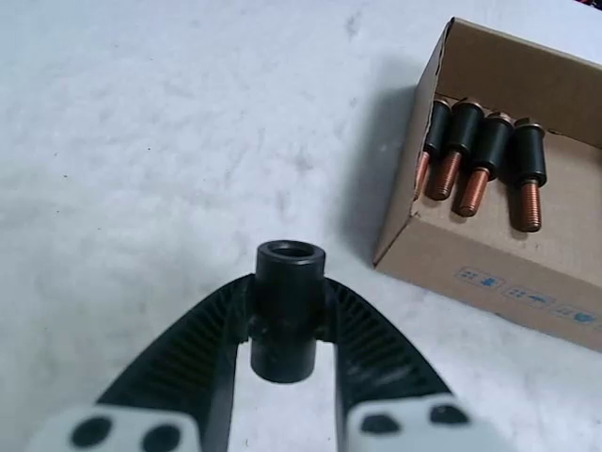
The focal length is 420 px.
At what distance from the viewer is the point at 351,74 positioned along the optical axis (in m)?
0.286

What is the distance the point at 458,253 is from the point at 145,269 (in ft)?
0.459

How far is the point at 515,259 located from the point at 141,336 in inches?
6.21

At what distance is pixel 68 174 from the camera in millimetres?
218

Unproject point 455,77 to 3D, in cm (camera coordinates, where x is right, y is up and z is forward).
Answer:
(9.1, 9.3, 26.6)

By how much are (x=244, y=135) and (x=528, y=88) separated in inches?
6.86

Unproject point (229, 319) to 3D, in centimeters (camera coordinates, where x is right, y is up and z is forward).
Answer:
(-2.0, -2.4, 10.9)

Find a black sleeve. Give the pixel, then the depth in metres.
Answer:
(287,301), 0.122 metres

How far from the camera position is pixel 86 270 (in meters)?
0.193

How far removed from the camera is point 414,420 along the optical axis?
0.249 feet

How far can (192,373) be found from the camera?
3.54 inches

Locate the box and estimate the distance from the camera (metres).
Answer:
[471,259], 0.178 metres

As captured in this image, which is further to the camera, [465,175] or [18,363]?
[465,175]

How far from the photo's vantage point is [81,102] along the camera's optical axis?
24.2 cm

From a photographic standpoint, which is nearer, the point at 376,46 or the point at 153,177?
the point at 153,177

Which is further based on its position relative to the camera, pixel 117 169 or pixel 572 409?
pixel 117 169

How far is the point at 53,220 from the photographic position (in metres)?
0.204

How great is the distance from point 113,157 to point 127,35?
102mm

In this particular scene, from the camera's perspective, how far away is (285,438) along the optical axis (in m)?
0.170
